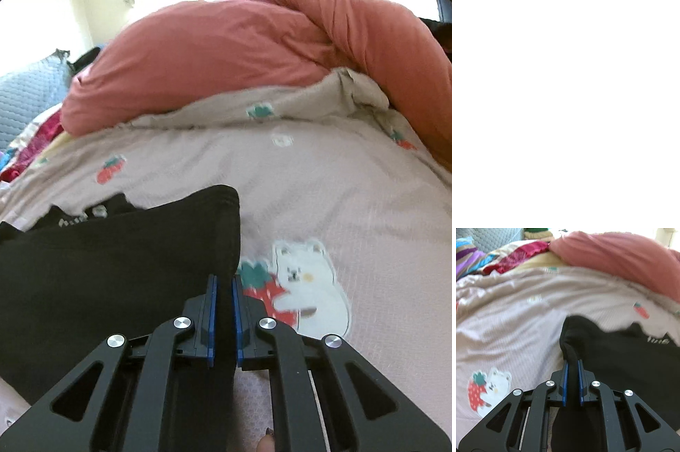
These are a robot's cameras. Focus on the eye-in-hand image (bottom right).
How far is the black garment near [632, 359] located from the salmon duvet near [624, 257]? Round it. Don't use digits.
Thirty-five centimetres
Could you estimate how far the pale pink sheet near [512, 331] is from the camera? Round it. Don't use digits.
Eighteen centimetres
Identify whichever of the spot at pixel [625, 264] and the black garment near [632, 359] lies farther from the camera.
The spot at pixel [625, 264]
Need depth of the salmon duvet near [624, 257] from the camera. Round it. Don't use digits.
Twenty-five centimetres
